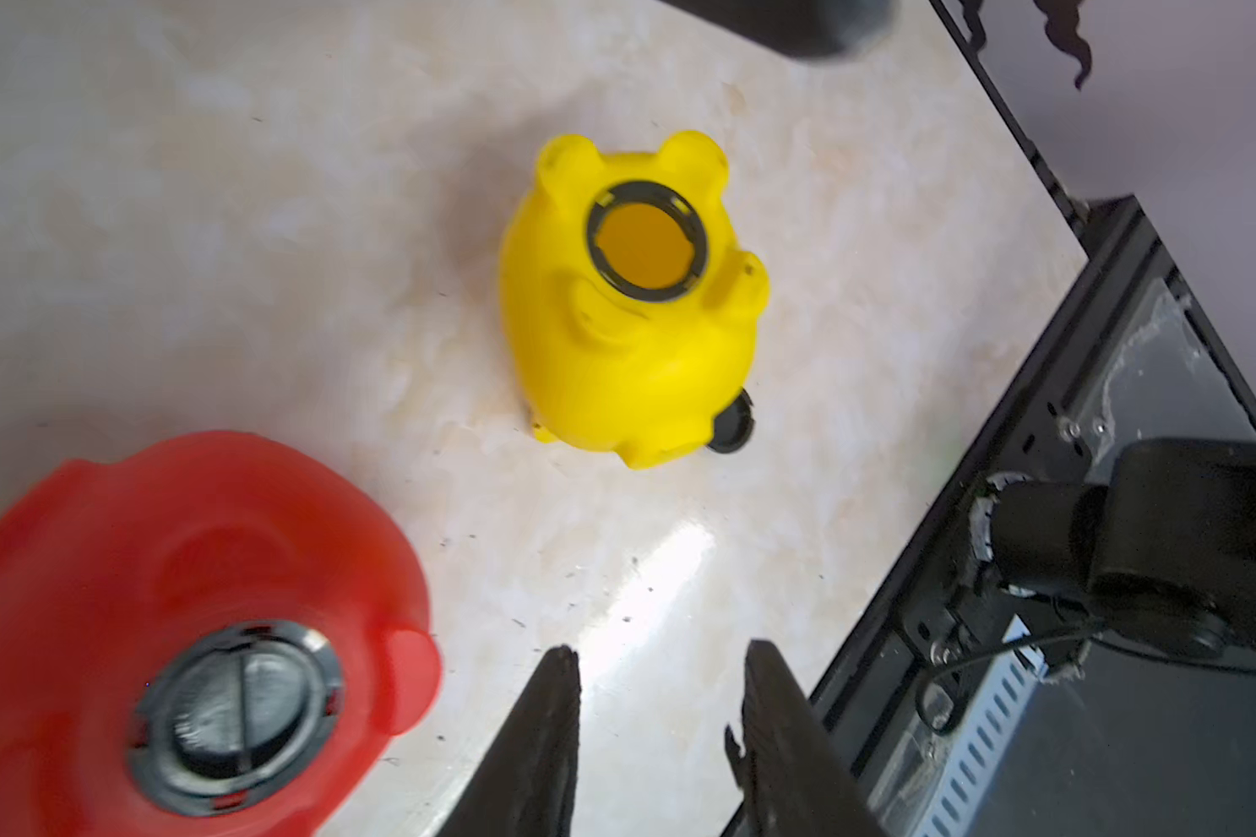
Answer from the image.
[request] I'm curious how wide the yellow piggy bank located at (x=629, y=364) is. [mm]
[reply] I'd put it at 98 millimeters.
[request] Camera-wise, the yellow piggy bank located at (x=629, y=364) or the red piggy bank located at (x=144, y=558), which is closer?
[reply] The nearer one is the red piggy bank.
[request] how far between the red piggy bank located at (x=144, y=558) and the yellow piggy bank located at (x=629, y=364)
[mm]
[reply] Around 134 millimeters.
